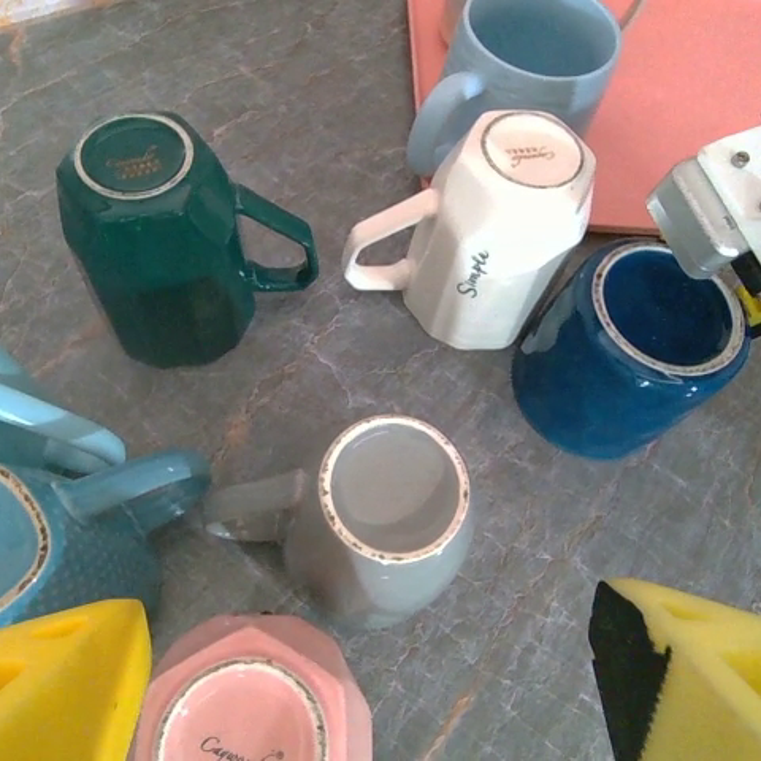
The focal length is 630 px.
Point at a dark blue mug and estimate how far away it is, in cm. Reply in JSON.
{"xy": [630, 349], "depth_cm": 26.5}
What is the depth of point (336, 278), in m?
0.37
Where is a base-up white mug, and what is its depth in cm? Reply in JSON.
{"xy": [495, 222], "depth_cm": 27.2}
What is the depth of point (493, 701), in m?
0.28
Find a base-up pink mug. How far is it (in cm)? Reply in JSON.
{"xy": [257, 714], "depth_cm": 17.3}
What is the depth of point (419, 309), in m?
0.35
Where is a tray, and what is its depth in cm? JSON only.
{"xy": [715, 80], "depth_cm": 47.4}
